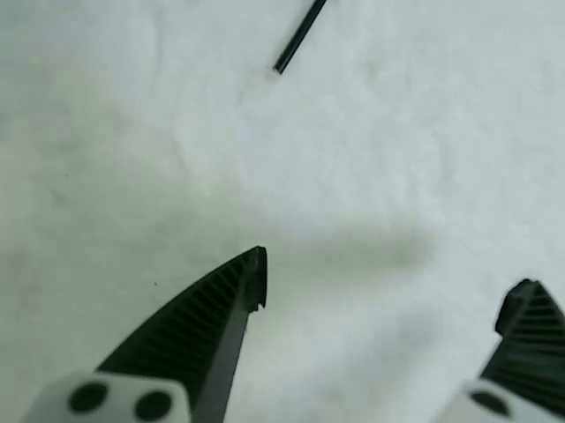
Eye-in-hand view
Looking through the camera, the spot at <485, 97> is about 5.7in away.
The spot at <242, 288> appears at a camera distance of 4.2in.
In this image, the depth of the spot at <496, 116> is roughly 5.7in.
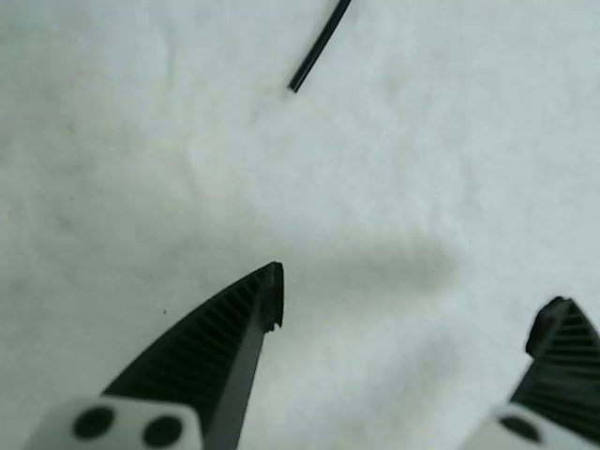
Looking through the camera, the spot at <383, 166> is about 5.9in away.
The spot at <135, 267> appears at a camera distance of 5.9in.
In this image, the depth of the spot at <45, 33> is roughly 5.9in.
